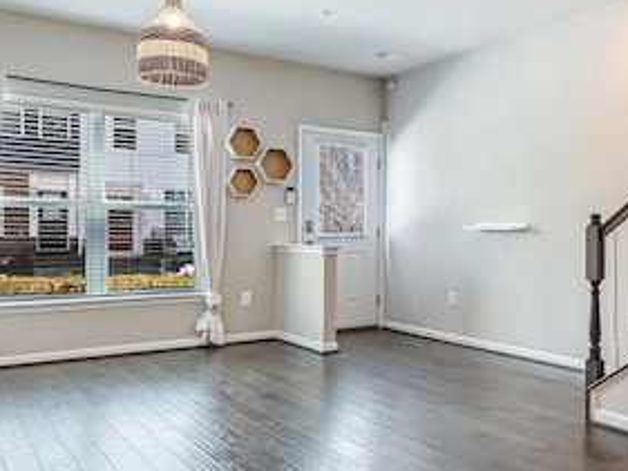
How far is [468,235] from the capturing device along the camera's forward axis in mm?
5825

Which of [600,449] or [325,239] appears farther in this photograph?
[325,239]

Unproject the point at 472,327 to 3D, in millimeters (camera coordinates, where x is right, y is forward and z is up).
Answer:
(1510, 5722, -855)

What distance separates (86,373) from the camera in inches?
196

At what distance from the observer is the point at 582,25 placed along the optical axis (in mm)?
4682

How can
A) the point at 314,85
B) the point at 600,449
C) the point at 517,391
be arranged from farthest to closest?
the point at 314,85, the point at 517,391, the point at 600,449

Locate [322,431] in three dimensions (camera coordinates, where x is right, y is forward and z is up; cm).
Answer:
(7, 345, -107)

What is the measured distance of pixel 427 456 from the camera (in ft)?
9.85

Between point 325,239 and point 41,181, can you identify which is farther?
point 325,239

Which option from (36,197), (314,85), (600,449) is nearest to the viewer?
(600,449)

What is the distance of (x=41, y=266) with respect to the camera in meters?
5.45

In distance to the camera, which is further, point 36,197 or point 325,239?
point 325,239

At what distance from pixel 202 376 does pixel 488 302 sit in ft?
8.37

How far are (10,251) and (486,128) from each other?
4135 millimetres

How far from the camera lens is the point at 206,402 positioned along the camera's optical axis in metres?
4.09

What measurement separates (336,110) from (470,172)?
5.55ft

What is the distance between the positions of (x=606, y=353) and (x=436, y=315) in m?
2.02

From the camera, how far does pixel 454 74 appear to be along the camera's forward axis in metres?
6.02

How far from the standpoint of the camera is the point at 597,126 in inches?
180

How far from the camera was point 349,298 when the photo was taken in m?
6.80

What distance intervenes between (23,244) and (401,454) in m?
3.72

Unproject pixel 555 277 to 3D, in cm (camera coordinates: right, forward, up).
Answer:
(197, 488, -34)

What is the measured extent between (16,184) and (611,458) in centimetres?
472
